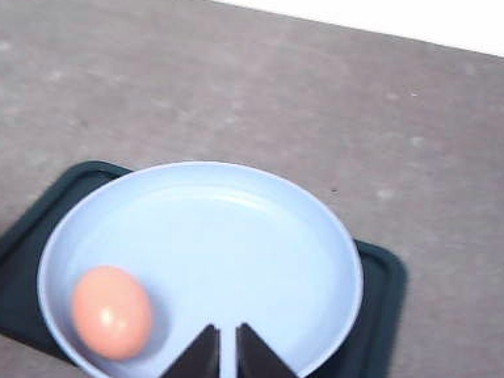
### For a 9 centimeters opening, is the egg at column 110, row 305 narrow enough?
yes

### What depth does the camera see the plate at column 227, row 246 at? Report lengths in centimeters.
Somewhere near 41.3 centimeters.

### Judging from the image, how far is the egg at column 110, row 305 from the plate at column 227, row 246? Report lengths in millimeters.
Somewhere around 109 millimeters.

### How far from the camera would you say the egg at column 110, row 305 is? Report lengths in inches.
13.0 inches or so.

